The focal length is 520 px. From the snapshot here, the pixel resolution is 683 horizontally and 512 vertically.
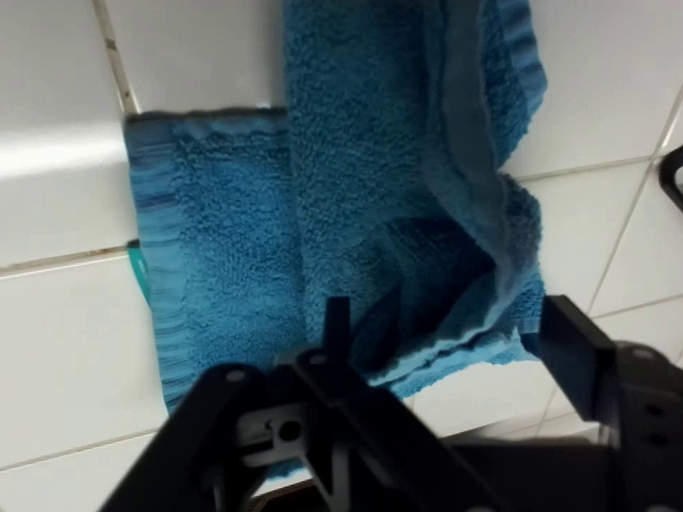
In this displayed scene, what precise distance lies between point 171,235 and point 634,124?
7.76 inches

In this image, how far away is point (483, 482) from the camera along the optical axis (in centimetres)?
7.6

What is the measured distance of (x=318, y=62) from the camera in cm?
15.8

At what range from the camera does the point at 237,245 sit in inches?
7.82

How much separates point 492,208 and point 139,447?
219 millimetres

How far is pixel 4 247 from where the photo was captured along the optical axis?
18.0cm

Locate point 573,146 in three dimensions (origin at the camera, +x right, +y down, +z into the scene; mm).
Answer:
(99, -47, 222)

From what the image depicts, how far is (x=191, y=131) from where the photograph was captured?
17.0cm

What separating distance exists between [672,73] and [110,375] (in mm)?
269

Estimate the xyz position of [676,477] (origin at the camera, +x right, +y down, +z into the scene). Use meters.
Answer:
(0.049, 0.033, 0.076)

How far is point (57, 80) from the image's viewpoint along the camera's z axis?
152 millimetres

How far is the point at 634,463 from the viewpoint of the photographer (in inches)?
3.10

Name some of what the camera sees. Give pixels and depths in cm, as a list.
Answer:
- cloth (224, 248): 19.6 cm

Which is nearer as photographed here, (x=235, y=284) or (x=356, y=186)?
(x=356, y=186)

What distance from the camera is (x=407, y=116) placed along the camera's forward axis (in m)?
0.170

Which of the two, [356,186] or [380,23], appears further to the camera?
[356,186]

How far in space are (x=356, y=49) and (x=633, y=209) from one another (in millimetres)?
179

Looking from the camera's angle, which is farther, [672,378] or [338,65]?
[338,65]
